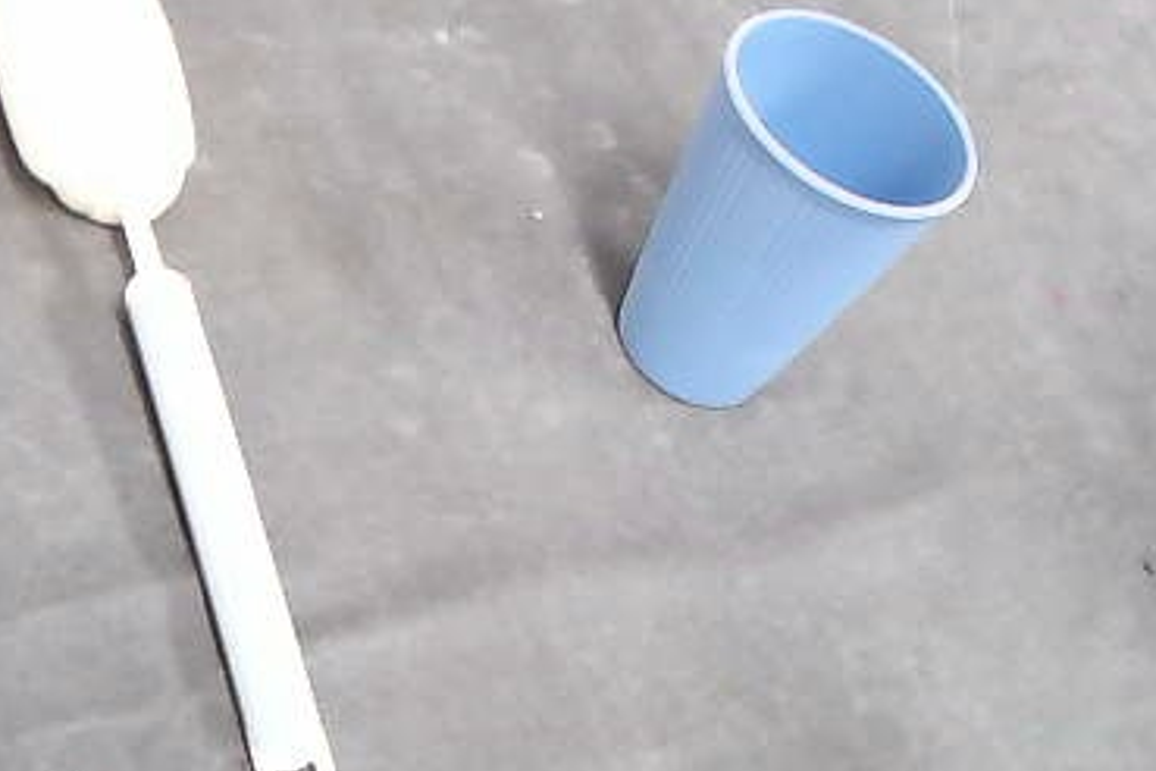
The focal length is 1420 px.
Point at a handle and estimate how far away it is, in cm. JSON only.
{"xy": [239, 578], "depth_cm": 37.0}
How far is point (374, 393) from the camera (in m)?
0.44
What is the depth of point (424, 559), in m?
0.41
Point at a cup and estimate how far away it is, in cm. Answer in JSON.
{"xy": [756, 227], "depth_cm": 40.9}
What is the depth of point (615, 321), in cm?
49.5
